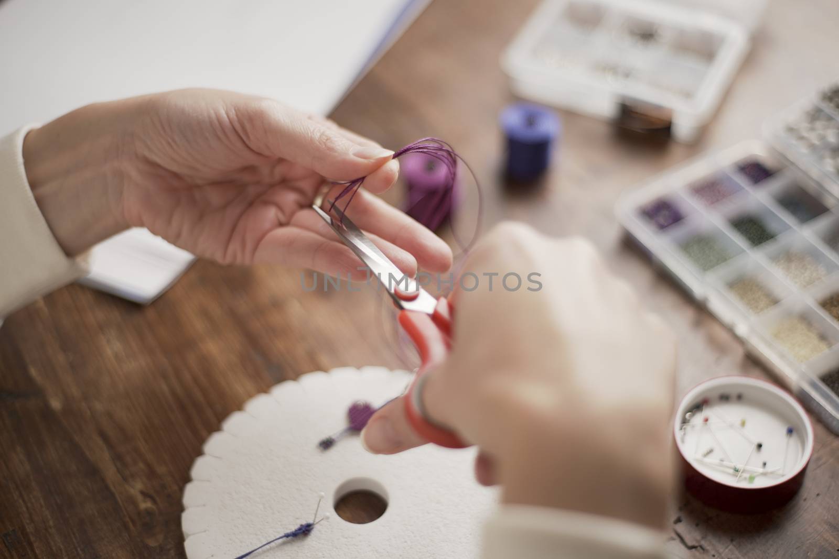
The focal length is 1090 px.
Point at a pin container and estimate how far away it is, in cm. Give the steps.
Pixel: (742, 444)
Opposite edges: (688, 393), (795, 492)
Span in pixels = √((795 - 688)² + (492 - 393)²) = 146 px
True span ≈ 6.3 cm
Depth = focal length × true span / span in pixels = 1090 × 6.3 / 146 = 47.0 cm
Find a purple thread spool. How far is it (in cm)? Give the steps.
Pixel: (528, 139)
Opposite edges: (525, 182), (531, 103)
Span in pixels = √((531 - 525)² + (182 - 103)²) = 79 px
True span ≈ 4.2 cm
Depth = focal length × true span / span in pixels = 1090 × 4.2 / 79 = 57.9 cm
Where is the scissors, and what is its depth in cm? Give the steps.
Pixel: (411, 318)
Opposite edges: (335, 206), (461, 448)
Span in pixels = √((461 - 335)² + (448 - 206)²) = 273 px
True span ≈ 10.7 cm
Depth = focal length × true span / span in pixels = 1090 × 10.7 / 273 = 42.7 cm
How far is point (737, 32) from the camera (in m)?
0.63
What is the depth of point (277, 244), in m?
0.51
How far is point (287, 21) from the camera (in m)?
0.66
